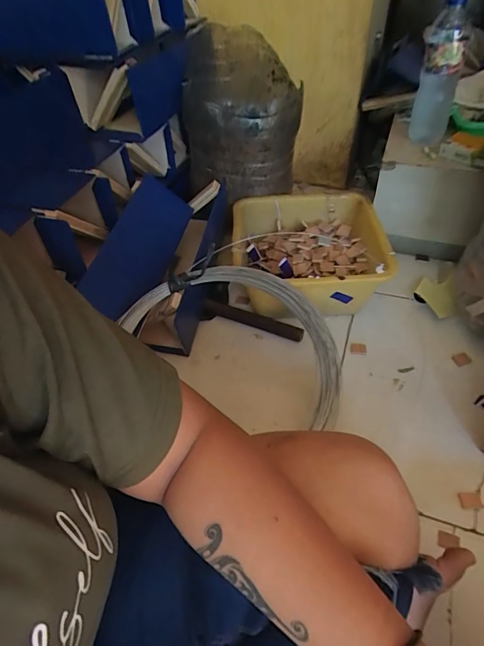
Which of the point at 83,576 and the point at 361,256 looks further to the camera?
the point at 361,256

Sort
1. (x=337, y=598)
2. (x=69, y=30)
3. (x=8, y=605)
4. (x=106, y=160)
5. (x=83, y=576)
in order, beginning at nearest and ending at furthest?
(x=8, y=605), (x=83, y=576), (x=337, y=598), (x=69, y=30), (x=106, y=160)

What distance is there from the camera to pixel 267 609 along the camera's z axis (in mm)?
236

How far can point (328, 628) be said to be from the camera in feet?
0.72

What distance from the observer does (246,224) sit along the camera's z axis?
829 millimetres

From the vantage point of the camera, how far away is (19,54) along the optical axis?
676 mm

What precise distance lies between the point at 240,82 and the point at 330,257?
0.42 metres

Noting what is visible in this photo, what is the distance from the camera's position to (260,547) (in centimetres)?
24.2

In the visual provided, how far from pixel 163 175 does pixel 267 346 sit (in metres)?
0.47

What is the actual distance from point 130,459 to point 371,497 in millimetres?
197

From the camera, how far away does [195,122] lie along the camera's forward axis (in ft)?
2.49

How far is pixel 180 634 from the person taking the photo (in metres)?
0.31

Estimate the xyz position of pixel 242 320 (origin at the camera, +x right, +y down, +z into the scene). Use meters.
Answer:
(0.000, -0.004, 0.731)

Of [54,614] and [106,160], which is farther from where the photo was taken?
[106,160]

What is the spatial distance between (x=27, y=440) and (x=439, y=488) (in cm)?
50.6

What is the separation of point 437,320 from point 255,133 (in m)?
0.48

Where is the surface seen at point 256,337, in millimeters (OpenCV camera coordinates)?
(27, 27, 703)

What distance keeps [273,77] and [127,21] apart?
295 millimetres

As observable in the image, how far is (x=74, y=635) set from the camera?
0.601 feet

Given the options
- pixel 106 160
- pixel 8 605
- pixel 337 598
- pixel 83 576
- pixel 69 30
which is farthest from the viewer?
pixel 106 160

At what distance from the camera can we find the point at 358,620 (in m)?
0.22

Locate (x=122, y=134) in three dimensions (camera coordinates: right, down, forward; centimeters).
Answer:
(-22.6, -35.7, 73.2)

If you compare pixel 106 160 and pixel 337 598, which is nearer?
pixel 337 598
